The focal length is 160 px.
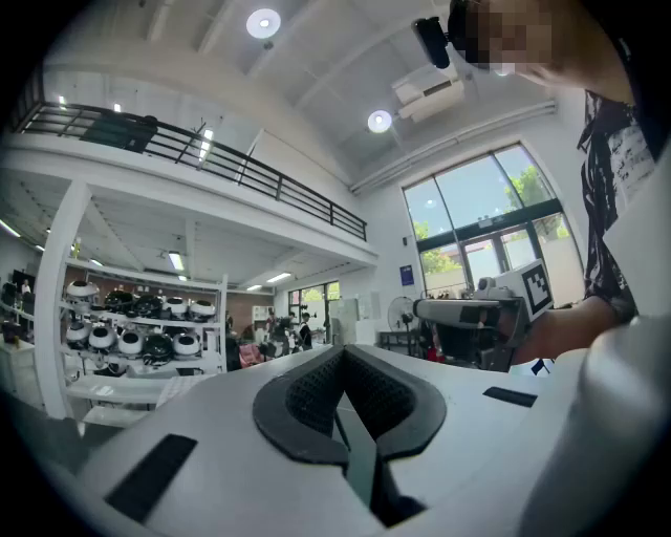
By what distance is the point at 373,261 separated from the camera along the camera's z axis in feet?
13.881

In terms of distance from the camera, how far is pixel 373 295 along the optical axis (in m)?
4.048

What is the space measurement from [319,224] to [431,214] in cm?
293.5

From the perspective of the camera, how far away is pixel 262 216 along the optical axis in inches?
83.30

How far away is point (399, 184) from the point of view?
415.0 cm

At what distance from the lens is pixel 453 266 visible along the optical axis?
10.545 feet

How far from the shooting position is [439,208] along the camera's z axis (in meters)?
3.555

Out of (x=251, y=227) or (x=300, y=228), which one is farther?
(x=300, y=228)

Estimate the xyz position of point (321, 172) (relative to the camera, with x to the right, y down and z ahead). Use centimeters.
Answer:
(-51.9, -261.1, 397.5)

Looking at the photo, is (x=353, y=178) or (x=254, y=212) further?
(x=353, y=178)

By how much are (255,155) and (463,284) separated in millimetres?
5183

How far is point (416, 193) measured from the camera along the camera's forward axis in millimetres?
4028

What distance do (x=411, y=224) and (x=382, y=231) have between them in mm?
835

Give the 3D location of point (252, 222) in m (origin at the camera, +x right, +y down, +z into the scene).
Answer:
(-1.217, -0.615, 1.990)

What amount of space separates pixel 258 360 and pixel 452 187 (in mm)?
6539

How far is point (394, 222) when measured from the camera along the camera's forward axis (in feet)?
13.693

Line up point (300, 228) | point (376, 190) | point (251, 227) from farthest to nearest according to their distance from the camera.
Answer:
point (376, 190) → point (300, 228) → point (251, 227)

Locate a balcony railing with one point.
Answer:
[240,162]
